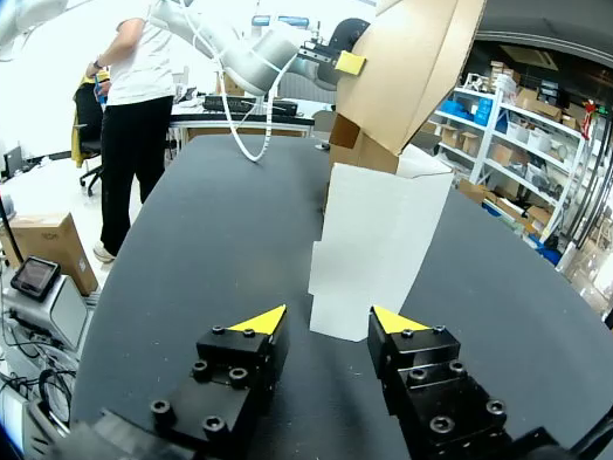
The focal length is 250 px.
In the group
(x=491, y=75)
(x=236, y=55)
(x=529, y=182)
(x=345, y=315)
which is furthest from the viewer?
(x=491, y=75)

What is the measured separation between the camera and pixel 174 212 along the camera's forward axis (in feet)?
0.959

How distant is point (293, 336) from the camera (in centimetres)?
17.5

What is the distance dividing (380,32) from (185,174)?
37.4cm

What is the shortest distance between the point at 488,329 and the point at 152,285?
1.077ft

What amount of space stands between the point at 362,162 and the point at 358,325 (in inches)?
8.04

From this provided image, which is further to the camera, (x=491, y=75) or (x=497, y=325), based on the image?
(x=491, y=75)

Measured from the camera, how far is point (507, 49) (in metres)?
2.016

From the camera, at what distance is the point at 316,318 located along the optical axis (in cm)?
17.3

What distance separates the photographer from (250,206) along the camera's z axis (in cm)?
33.4

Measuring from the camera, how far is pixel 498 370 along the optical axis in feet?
0.471

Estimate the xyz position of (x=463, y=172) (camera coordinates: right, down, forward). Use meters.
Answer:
(1.969, -0.720, 2.591)

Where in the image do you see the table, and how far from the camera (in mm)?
[188, 246], 243 mm

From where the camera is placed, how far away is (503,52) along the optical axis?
2102mm

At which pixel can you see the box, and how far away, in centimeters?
(422,47), 10.5 centimeters

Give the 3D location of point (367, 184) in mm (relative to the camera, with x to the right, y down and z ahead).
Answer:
(29, -21, 112)

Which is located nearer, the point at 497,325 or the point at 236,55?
the point at 497,325

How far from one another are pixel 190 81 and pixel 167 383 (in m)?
3.318

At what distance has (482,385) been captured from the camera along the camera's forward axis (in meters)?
0.134
